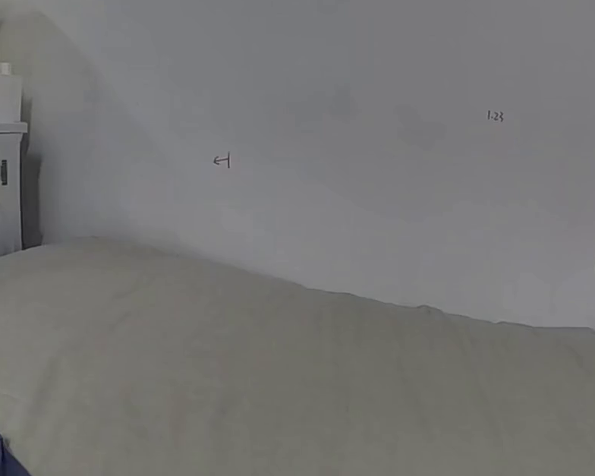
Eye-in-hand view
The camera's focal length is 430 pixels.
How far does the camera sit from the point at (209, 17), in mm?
1023

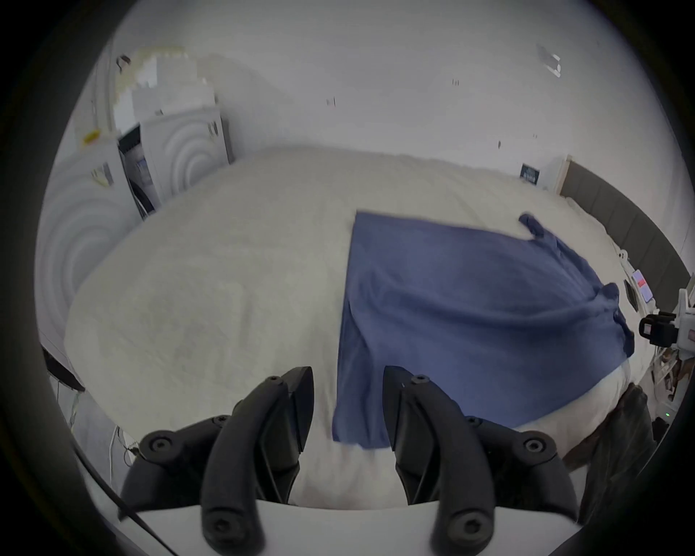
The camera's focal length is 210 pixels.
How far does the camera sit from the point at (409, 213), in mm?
375

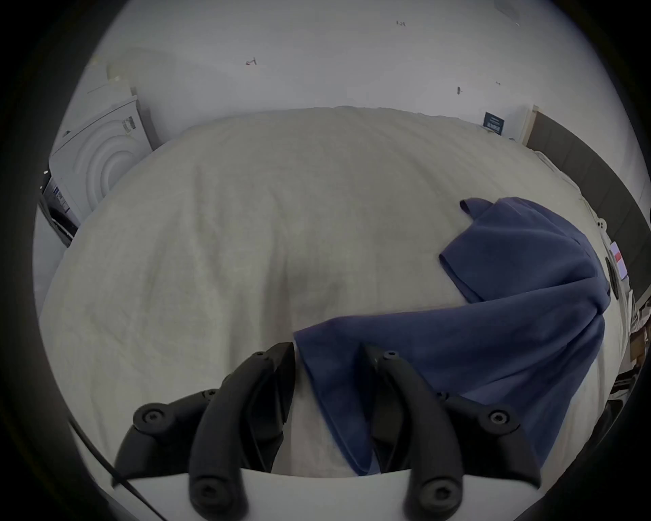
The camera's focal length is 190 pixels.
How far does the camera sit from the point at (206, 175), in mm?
277

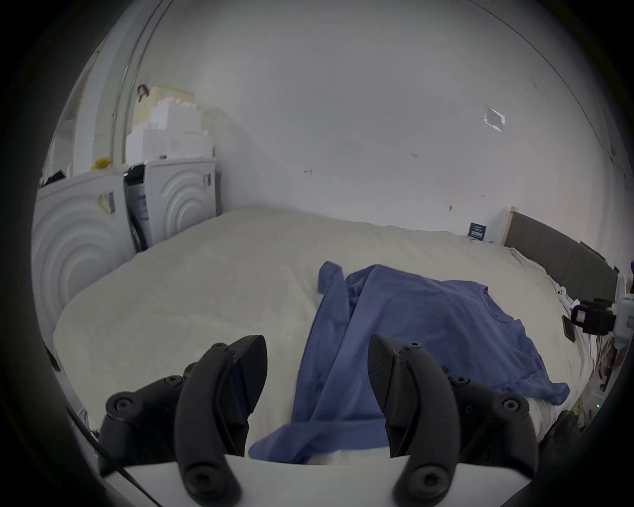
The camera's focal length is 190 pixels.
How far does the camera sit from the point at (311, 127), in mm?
953

